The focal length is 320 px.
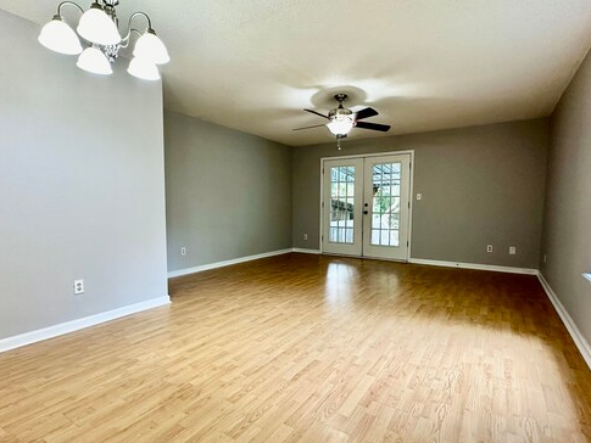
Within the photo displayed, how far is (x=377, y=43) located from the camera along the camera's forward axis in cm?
269

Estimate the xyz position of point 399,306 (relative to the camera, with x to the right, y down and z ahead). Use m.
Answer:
(1.13, 0.93, 3.44)

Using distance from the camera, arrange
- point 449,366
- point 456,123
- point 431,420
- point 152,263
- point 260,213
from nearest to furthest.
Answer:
point 431,420 → point 449,366 → point 152,263 → point 456,123 → point 260,213

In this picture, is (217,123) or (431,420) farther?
(217,123)

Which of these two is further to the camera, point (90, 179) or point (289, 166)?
point (289, 166)

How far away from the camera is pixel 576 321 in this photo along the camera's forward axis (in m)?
2.57

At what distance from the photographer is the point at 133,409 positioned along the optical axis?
169cm

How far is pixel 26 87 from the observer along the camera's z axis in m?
2.47

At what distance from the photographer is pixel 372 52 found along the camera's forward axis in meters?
2.86

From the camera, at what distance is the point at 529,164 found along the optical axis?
4940 mm

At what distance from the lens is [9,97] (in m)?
2.38

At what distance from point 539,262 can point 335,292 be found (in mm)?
3354

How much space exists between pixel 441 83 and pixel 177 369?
12.2 ft

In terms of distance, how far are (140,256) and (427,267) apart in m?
4.60

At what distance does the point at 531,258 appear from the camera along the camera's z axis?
4977 millimetres

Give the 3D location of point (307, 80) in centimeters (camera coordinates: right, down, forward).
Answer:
(13, -151, 353)

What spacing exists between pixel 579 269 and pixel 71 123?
4367 millimetres

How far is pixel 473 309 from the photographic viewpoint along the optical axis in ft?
10.9

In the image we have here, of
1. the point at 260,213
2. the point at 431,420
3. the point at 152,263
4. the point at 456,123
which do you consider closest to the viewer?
the point at 431,420

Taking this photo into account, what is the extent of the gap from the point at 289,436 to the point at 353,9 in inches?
103

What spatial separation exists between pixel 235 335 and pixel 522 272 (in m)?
4.76

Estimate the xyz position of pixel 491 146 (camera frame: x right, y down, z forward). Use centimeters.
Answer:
(319, -120, 522)

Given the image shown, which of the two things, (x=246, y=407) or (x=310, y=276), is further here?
(x=310, y=276)
